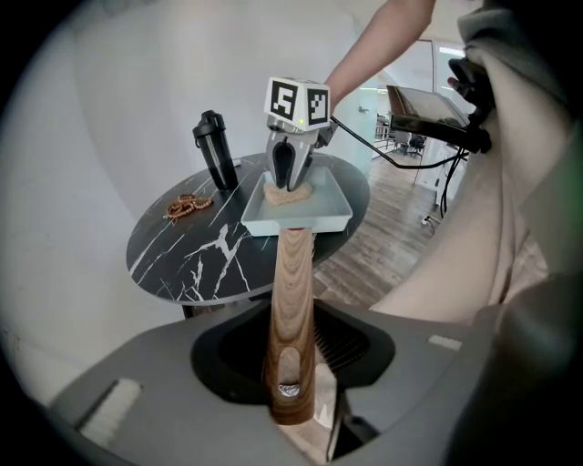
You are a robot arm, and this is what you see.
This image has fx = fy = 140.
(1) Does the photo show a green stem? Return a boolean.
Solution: False
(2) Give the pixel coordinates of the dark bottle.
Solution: (x=216, y=150)
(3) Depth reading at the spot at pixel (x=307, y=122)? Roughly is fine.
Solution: 16 cm
